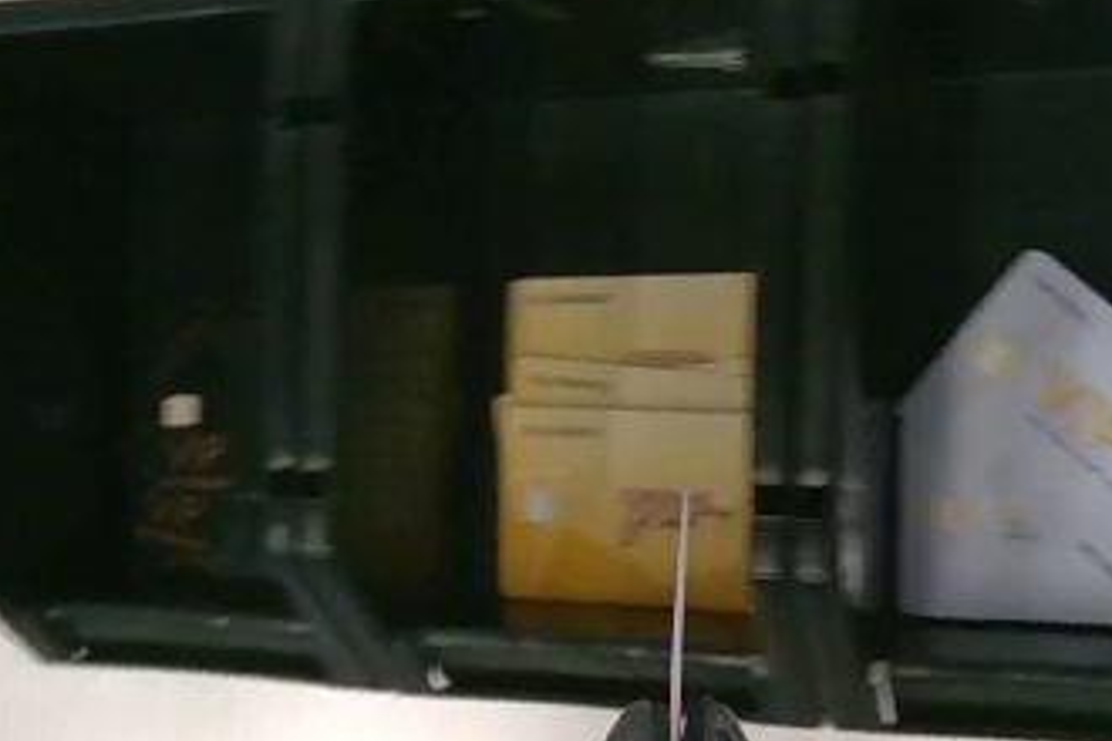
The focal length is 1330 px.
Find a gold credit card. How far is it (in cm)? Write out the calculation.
Pixel: (574, 318)
Edges: (630, 277), (630, 362)
Apparent span = 362 - 277 = 85 px
Physical span ≈ 2.3 cm
Distance = focal length × physical span / apparent span = 1330 × 2.3 / 85 = 36.0 cm
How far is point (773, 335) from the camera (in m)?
0.28
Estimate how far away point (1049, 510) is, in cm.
33.0
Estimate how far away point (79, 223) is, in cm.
38.6
